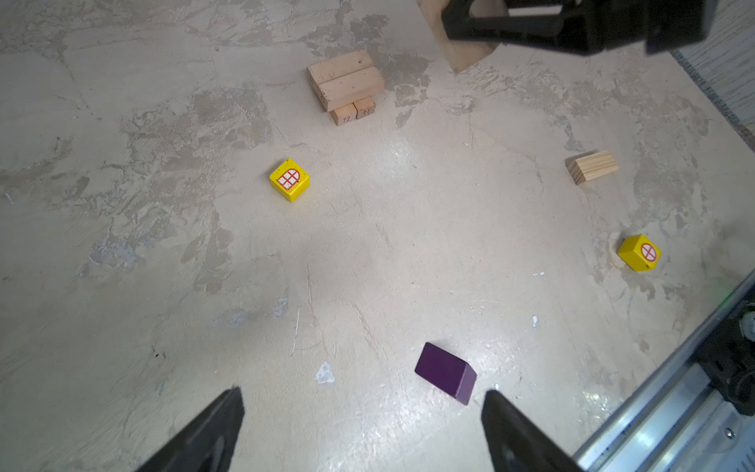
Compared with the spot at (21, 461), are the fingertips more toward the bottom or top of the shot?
Top.
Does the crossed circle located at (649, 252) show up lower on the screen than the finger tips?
No.
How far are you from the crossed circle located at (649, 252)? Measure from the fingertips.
40.2 cm.
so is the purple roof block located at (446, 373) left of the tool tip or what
No.
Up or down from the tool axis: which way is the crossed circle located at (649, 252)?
Down.
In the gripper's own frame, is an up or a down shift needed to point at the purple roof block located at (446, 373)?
Down.
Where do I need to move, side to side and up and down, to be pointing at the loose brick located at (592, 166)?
Right: 30.2 cm; up: 0.0 cm.
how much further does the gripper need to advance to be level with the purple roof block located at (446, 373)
9.5 cm.
